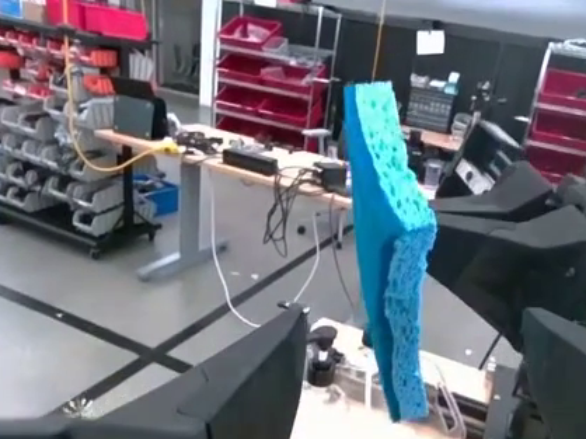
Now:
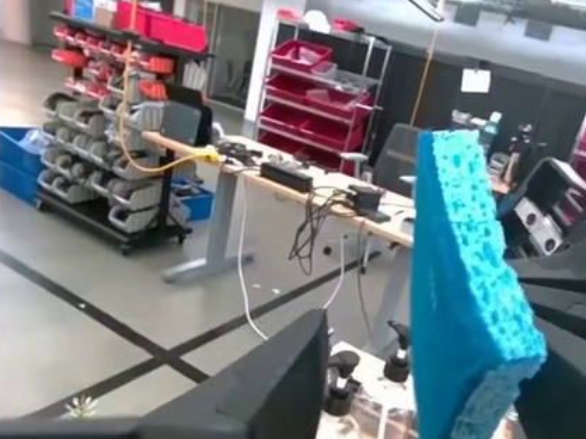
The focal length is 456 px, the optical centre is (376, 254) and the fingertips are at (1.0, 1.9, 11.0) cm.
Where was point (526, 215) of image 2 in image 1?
[465, 173]
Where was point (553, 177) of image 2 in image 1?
[483, 136]
